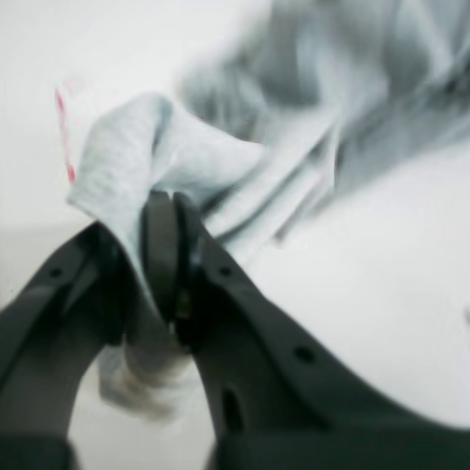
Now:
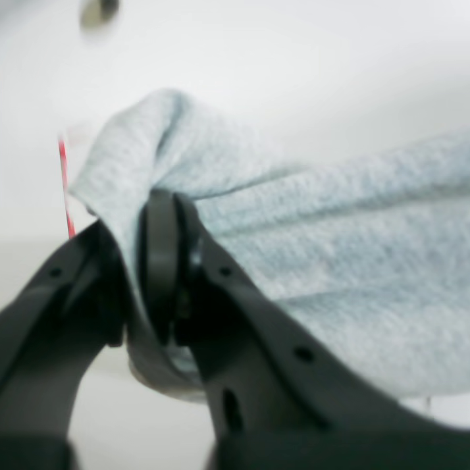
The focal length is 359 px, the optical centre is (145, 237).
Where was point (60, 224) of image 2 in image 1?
[63, 191]
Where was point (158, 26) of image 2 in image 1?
out of view
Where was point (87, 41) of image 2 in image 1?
out of view
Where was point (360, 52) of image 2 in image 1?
out of view
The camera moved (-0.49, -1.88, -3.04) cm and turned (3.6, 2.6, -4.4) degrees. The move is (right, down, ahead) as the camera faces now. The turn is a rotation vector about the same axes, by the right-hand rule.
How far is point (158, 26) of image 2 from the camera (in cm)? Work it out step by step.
Same point in image 1: out of view, so can't triangulate
Estimated depth ≈ 42.4 cm
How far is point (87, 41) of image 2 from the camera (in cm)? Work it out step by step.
Same point in image 1: out of view, so can't triangulate
Estimated depth ≈ 47.4 cm
